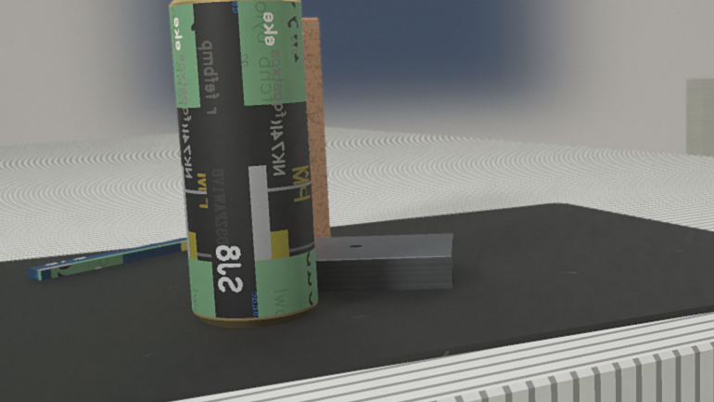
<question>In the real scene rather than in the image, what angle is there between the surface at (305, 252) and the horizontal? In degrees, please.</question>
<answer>90</answer>
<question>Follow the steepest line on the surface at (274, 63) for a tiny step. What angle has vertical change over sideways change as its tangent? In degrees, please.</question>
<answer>90</answer>
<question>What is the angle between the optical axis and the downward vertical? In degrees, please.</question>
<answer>83</answer>
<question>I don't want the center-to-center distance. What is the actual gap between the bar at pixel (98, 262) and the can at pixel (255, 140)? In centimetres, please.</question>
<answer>13.2</answer>
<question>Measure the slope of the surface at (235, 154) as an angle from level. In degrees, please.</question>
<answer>90</answer>
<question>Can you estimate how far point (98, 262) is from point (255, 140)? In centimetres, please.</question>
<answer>19.9</answer>
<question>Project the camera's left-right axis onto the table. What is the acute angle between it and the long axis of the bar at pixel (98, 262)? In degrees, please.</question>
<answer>49</answer>
